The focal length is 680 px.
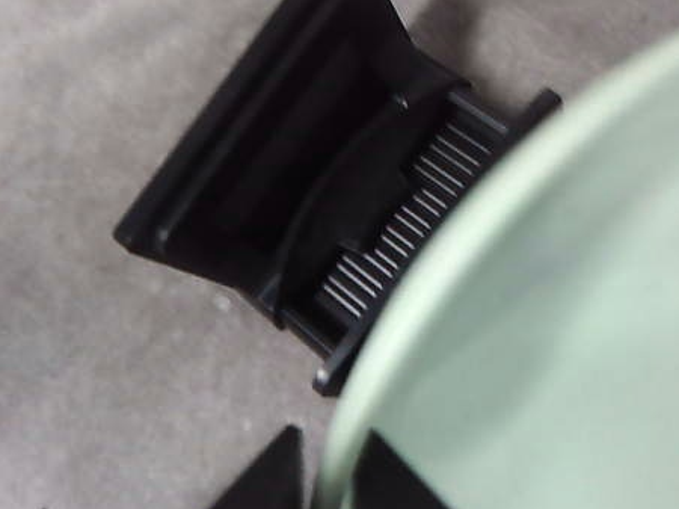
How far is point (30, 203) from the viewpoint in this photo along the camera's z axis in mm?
316

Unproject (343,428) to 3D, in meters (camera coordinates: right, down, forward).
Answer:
(0.001, 0.028, 0.108)

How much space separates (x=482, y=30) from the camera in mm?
265

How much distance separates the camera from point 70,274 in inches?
11.95

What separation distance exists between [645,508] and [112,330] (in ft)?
0.704

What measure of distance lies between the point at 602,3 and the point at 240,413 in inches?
8.08

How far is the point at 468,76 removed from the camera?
263 millimetres

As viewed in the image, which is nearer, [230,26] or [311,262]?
[311,262]

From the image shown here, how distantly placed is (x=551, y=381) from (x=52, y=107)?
0.266 m

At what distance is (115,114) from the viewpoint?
309mm

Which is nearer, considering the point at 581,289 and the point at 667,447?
the point at 581,289

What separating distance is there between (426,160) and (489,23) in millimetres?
59

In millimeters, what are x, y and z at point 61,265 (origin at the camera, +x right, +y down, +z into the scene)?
(-126, 5, 306)

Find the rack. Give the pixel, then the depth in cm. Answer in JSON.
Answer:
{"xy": [269, 180], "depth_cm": 22.5}

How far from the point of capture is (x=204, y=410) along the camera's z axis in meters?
0.274

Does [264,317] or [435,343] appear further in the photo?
[264,317]

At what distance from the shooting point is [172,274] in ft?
0.945

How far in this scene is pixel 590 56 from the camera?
25.2cm

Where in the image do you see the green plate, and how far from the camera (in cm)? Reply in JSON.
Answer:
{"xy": [584, 348], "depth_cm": 15.2}
